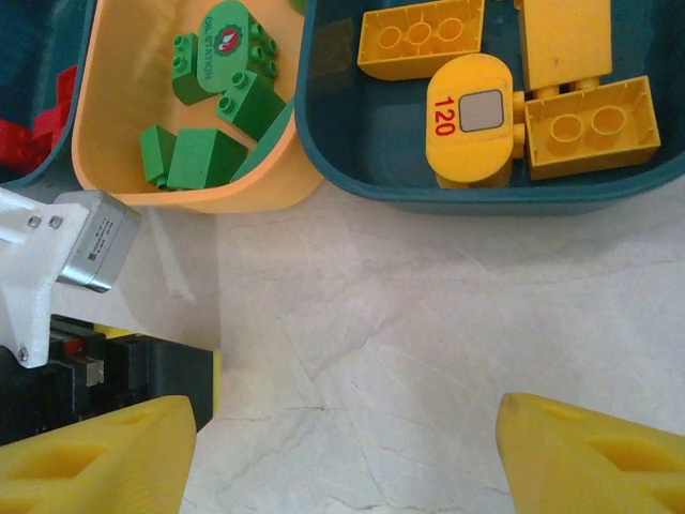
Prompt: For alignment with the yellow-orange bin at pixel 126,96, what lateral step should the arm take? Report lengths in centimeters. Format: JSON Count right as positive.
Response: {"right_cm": -14.7}

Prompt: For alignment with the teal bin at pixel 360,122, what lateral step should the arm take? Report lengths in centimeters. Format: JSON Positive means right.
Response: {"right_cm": 1.0}

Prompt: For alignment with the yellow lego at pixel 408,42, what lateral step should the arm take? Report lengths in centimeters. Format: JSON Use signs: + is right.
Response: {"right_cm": 3.5}

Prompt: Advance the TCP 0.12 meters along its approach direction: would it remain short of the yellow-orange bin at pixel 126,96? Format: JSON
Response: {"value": true}

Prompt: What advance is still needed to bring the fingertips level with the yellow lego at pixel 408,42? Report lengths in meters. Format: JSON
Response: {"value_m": 0.180}

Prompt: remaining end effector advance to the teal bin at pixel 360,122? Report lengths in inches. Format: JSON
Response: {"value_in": 7.1}

